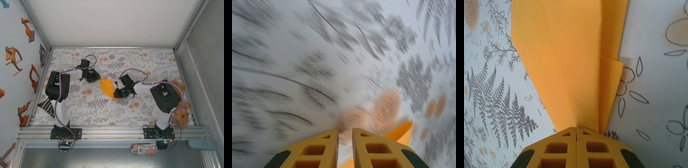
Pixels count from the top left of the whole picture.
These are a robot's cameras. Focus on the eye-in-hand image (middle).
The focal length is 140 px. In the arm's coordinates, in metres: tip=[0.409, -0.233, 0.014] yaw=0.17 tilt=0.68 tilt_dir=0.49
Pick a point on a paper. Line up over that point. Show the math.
Paper: pixel (400, 130)
Where the gripper would land: (341, 132)
Offset right in the image ≈ 0.071 m
Offset up in the image ≈ -0.025 m
Image right, in the arm's axes = (cos(yaw), sin(yaw)) = (cos(0.17), sin(0.17)) = (0.986, 0.169)
Image up, in the arm's axes = (-sin(yaw), cos(yaw)) = (-0.169, 0.986)
Move = offset right * image right + offset up * image up = 0.071 * (0.986, 0.169) + (-0.025) * (-0.169, 0.986) = (0.074, -0.013) m
New position = tip + move = (0.409, -0.233) + (0.074, -0.013) = (0.483, -0.246) m
Distance to move = sqrt(0.074^2 + (-0.013)^2) = 0.075 m
Lined up before the move (within 0.02 m)? 0.075 >= 0.02, so no
